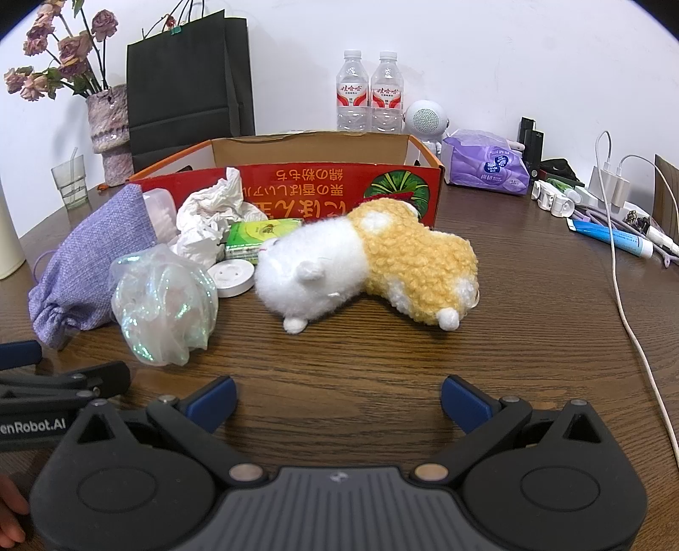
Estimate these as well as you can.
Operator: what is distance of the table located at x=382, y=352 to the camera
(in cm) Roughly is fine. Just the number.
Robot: 18
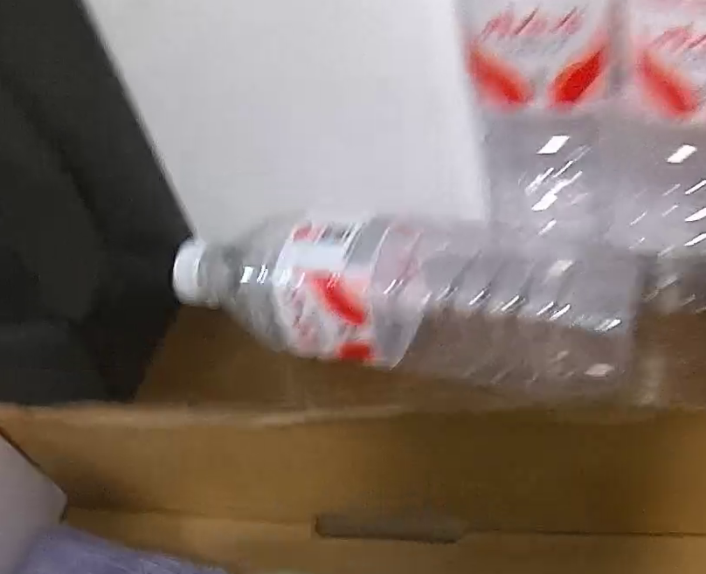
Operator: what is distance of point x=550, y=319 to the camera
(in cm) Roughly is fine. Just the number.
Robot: 24
